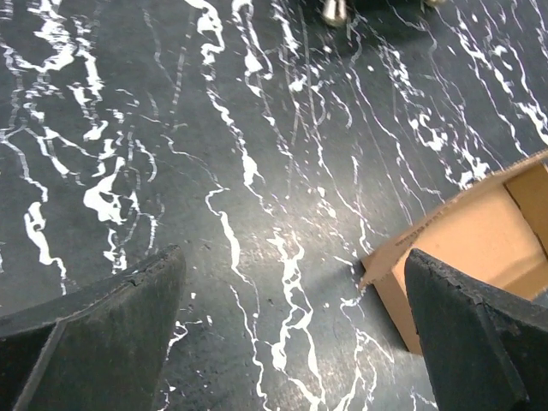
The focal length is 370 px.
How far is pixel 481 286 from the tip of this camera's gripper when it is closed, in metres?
0.072

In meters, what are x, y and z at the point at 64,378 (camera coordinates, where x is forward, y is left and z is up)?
(0.075, 0.041, -0.034)

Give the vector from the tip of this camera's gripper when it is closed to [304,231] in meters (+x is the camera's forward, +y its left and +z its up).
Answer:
(0.181, -0.019, -0.004)

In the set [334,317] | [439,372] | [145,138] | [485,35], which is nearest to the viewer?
[439,372]

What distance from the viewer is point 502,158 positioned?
1.213ft

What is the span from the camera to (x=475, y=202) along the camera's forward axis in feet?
1.156

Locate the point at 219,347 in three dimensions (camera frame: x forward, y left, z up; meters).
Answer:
(0.299, 0.043, -0.114)

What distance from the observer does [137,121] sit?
340 millimetres

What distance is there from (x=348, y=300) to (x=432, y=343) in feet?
0.682

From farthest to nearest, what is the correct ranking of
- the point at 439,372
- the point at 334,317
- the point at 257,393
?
the point at 334,317, the point at 257,393, the point at 439,372

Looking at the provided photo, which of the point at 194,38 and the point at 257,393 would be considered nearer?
the point at 257,393

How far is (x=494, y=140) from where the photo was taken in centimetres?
37.4

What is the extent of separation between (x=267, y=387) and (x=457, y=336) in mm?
234

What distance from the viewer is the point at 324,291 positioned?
31.8 cm

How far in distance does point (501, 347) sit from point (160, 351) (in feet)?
0.332

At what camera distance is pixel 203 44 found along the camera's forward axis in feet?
1.201

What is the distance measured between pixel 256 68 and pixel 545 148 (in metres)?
0.319

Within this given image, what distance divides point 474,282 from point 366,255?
23.4 centimetres

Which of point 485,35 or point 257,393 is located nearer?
point 257,393

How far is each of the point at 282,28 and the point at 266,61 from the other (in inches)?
1.69

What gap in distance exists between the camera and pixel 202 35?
1.208 feet

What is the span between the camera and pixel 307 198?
338 mm

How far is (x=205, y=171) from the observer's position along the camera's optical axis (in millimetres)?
334

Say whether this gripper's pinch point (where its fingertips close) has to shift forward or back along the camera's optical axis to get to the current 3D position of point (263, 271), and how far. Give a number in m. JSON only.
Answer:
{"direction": "forward", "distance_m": 0.168}

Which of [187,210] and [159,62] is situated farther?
[159,62]

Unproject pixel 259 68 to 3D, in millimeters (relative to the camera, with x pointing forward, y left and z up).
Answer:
(366, 14, 134)

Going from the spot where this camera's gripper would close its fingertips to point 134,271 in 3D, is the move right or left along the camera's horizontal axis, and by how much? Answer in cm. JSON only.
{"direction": "left", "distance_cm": 5.0}
